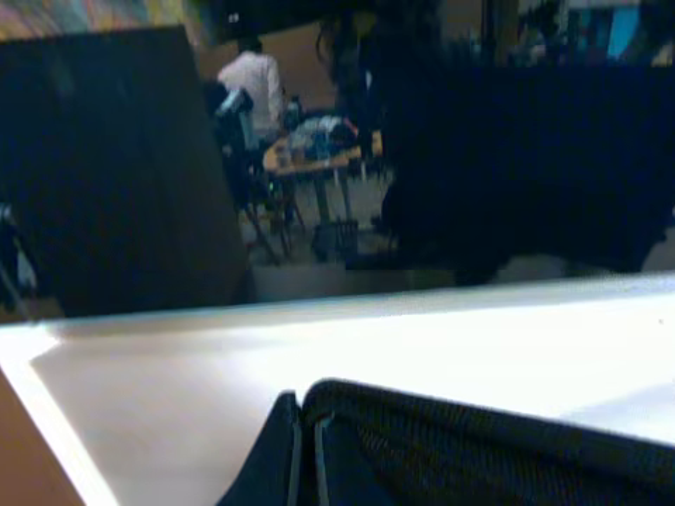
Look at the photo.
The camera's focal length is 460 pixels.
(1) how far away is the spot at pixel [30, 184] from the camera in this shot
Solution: 509 millimeters.
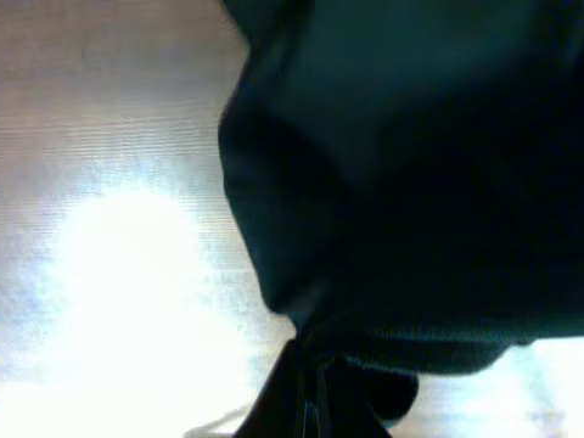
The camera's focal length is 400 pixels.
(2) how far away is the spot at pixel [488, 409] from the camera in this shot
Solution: 270 millimeters.
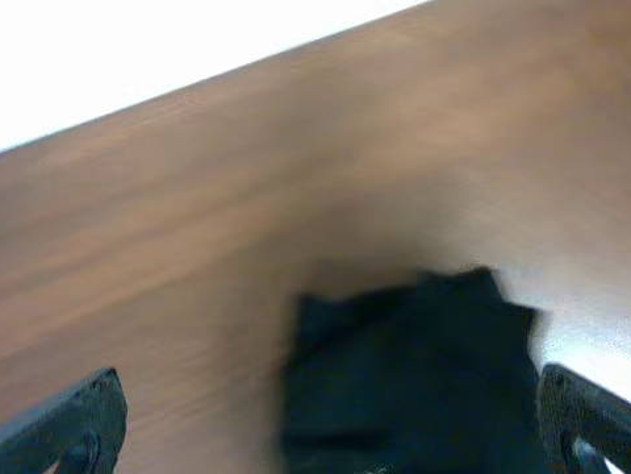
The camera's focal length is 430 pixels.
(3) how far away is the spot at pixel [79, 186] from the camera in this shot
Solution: 341 millimeters.
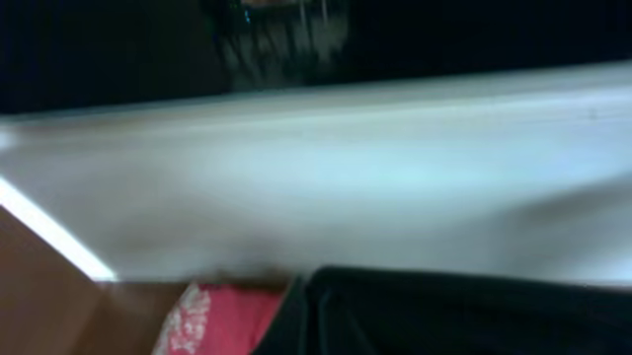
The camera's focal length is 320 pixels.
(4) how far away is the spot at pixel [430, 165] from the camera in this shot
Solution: 412 millimeters.
